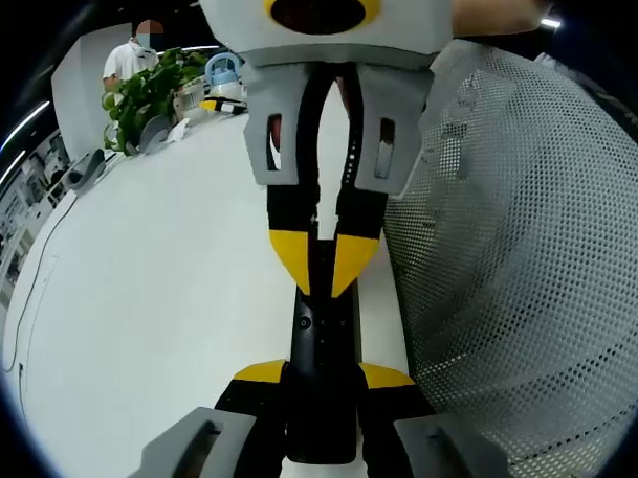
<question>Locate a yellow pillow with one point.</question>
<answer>No yellow pillow in this image</answer>
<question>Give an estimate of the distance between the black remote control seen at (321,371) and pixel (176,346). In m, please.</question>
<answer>0.108</answer>
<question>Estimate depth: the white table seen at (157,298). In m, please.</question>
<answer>0.149</answer>
